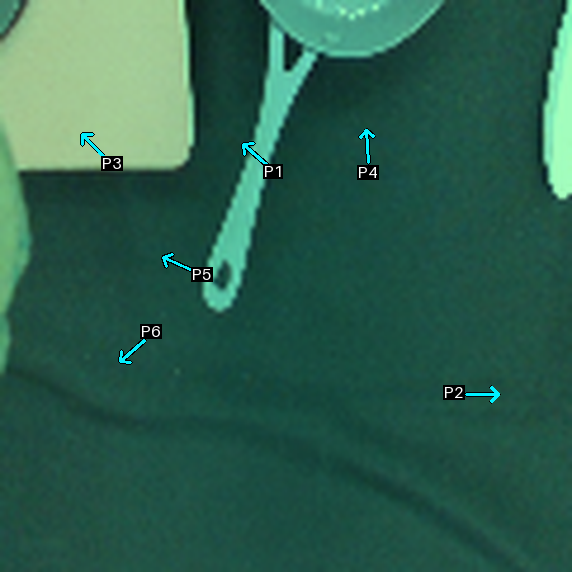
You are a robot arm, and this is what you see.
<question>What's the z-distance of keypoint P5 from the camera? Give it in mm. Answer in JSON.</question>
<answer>{"result_mm": 319}</answer>
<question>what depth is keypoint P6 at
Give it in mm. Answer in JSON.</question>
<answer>{"result_mm": 338}</answer>
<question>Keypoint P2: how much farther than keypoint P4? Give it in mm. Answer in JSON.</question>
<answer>{"result_mm": 53}</answer>
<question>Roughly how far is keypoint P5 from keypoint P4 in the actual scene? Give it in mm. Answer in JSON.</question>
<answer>{"result_mm": 122}</answer>
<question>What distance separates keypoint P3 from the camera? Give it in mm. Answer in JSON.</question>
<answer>{"result_mm": 268}</answer>
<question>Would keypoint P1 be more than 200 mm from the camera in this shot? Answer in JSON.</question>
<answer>{"result": true}</answer>
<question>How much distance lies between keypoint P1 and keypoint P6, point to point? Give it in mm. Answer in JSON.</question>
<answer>{"result_mm": 121}</answer>
